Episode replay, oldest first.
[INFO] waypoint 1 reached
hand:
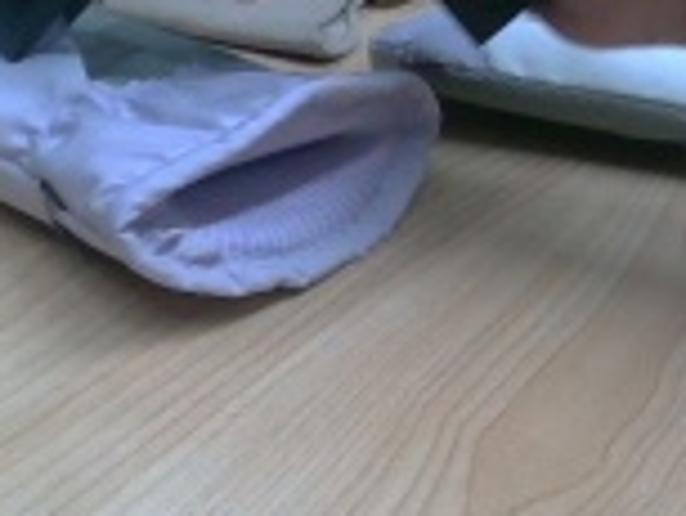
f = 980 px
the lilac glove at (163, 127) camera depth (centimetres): 22.3
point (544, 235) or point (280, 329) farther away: point (544, 235)
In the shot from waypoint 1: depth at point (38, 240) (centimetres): 25.0
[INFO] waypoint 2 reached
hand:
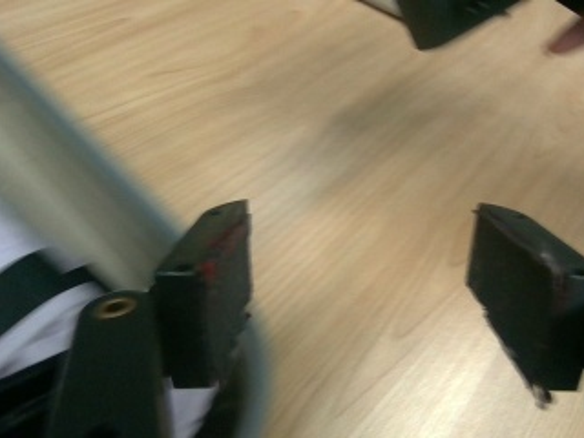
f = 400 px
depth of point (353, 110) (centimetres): 28.2
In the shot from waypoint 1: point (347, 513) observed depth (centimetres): 18.0
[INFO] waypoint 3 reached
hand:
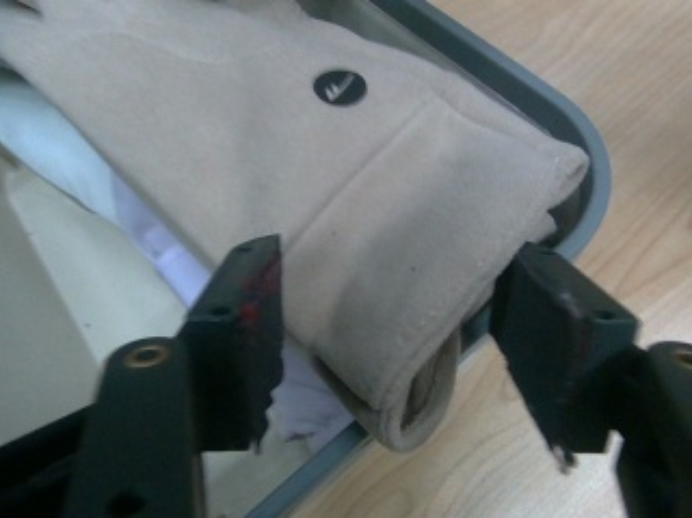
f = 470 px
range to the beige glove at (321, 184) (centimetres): 11.4
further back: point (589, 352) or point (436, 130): point (436, 130)
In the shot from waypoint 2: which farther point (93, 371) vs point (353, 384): point (353, 384)
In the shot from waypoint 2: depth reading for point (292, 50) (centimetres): 30.7
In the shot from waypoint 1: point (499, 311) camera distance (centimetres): 24.4
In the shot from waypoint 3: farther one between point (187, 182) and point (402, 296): point (187, 182)
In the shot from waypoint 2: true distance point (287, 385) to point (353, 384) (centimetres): 3.1
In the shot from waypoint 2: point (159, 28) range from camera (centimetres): 29.9
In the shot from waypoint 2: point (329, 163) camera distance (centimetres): 25.4
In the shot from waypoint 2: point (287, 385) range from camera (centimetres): 18.3
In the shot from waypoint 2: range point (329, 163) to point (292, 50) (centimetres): 11.1
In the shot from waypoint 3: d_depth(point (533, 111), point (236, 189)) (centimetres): 2.7
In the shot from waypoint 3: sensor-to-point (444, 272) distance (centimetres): 9.3
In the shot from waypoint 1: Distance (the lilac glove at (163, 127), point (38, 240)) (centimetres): 5.4
